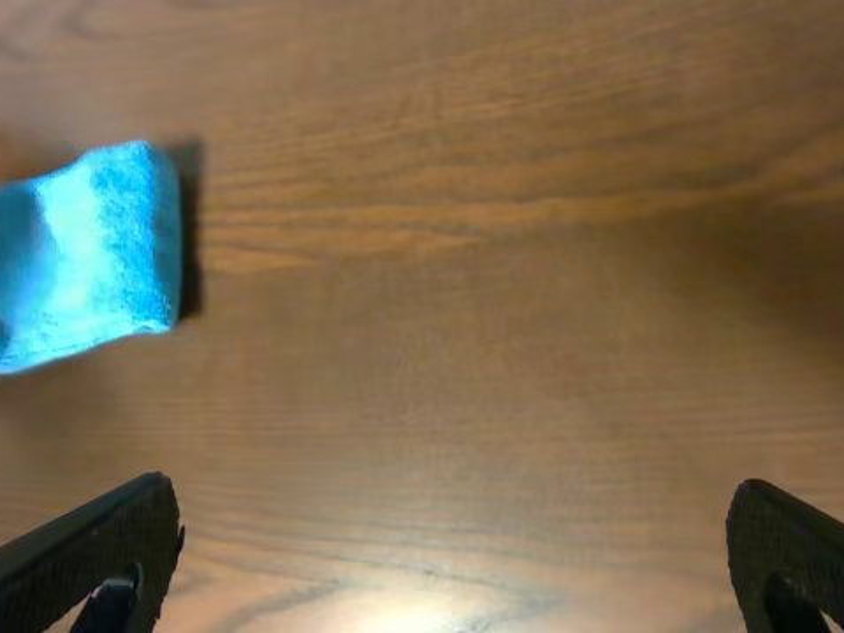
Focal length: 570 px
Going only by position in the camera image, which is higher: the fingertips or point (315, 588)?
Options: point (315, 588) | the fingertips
the fingertips
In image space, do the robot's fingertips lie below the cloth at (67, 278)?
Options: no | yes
yes
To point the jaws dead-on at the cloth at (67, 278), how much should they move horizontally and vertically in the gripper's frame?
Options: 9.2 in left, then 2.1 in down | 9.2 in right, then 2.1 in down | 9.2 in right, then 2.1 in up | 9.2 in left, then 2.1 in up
9.2 in left, then 2.1 in down
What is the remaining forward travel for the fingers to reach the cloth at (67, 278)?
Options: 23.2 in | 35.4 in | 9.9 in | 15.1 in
9.9 in
